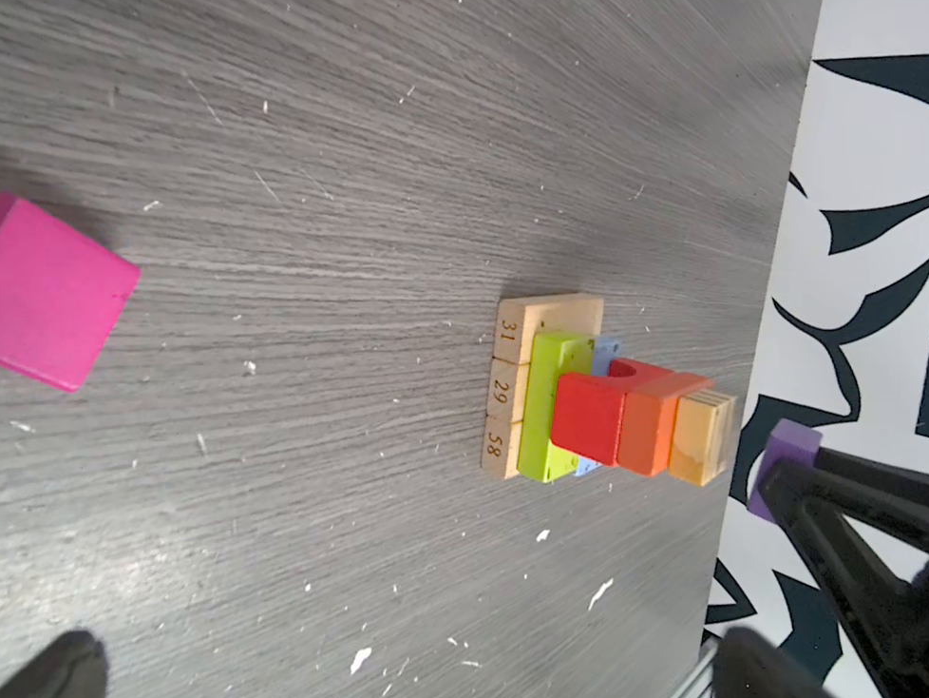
Input: Which gripper side, right or left, should face the lime green block at (559, 351) for a sideways push, as the camera sees it?
Output: Right.
Input: If a depth image from this camera shows near things brighter, would the magenta cube at (32, 296) appear darker than the lime green block at (559, 351)?
Output: No.
Input: With a depth crop keeping only points closer than some threshold, which of the magenta cube at (32, 296) or the lime green block at (559, 351) could be kept while the other is removed?
Output: The magenta cube.
Input: Would it be wrong to say the gripper is to the right of the magenta cube at (32, 296) in the wrist camera image?
Output: No.
Input: If the gripper were directly over the magenta cube at (32, 296) but should be over the lime green block at (559, 351), which way should it shift to correct the error, right or left?
Output: Right.
